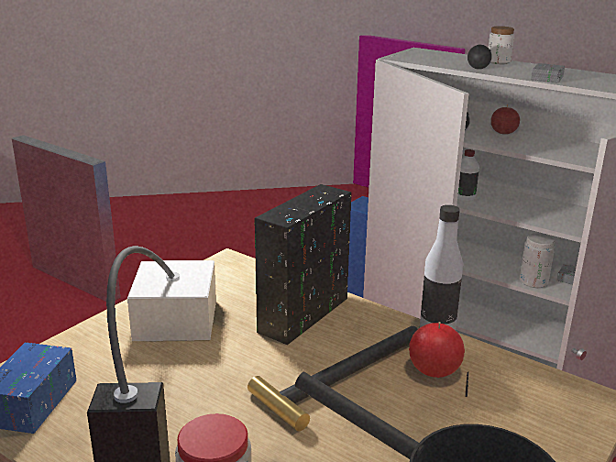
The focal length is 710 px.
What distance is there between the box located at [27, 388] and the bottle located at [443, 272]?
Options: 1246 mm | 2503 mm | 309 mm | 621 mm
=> 621 mm
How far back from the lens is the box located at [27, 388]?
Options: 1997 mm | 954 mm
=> 954 mm
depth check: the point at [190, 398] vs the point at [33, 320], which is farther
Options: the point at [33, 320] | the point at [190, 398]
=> the point at [33, 320]
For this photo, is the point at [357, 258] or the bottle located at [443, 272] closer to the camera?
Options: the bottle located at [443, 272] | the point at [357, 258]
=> the bottle located at [443, 272]
